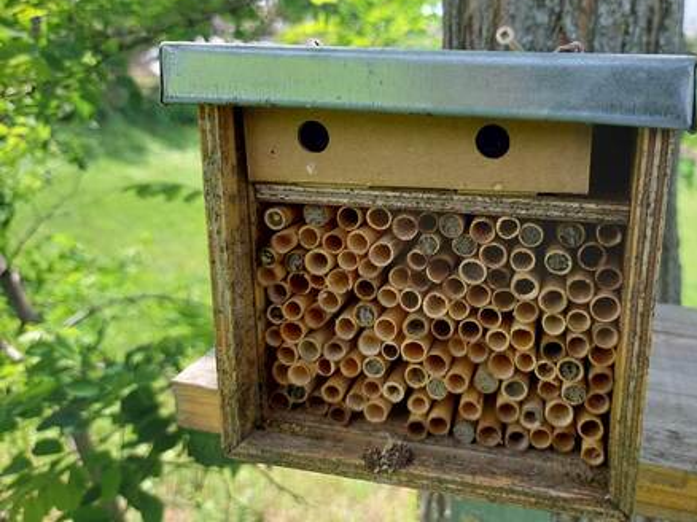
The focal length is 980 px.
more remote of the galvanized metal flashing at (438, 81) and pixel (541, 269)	pixel (541, 269)
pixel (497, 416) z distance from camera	0.390 meters
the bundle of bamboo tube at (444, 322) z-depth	0.394 meters
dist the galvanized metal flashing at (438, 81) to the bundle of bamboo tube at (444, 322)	0.108 meters
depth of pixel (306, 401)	0.410 meters
